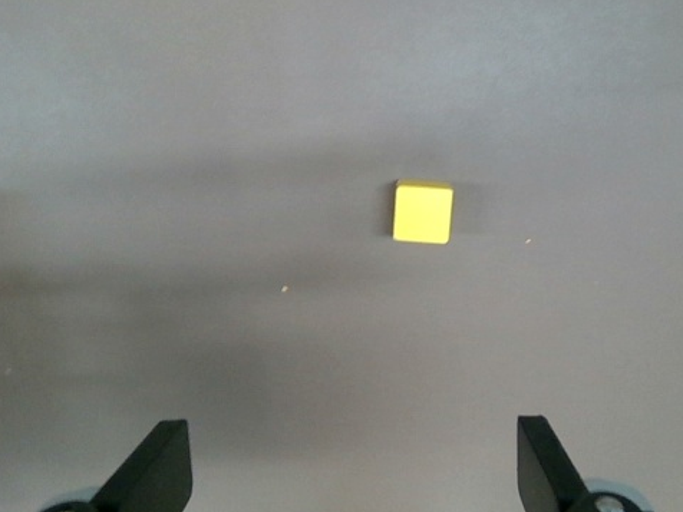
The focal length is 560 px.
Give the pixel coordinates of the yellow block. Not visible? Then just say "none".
x=424, y=211
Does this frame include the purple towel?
no
